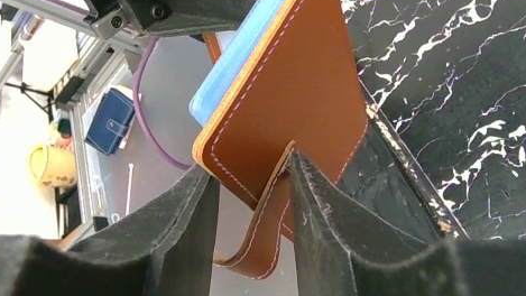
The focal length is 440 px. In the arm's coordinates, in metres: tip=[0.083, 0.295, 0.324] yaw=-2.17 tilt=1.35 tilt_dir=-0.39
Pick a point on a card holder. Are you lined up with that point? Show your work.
Card holder: at (294, 94)
Going straight down, the gripper lands at: (260, 164)
Gap right in the picture ~ 0.019 m
Gap up in the picture ~ 0.019 m
Picture right, in the arm's axes = (cos(yaw), sin(yaw)) = (cos(-2.17), sin(-2.17)) = (-0.564, -0.826)
Picture up, in the arm's axes = (-sin(yaw), cos(yaw)) = (0.826, -0.564)
Move = gap right * picture right + gap up * picture up = 0.019 * (-0.564, -0.826) + 0.019 * (0.826, -0.564) = (0.005, -0.026) m
Goal = tip + move = (0.083, 0.295) + (0.005, -0.026) = (0.088, 0.269) m
Length of the move = sqrt(0.005**2 + (-0.026)**2) = 0.026 m
Lined up (within 0.02 m)? 0.026 >= 0.02, so no
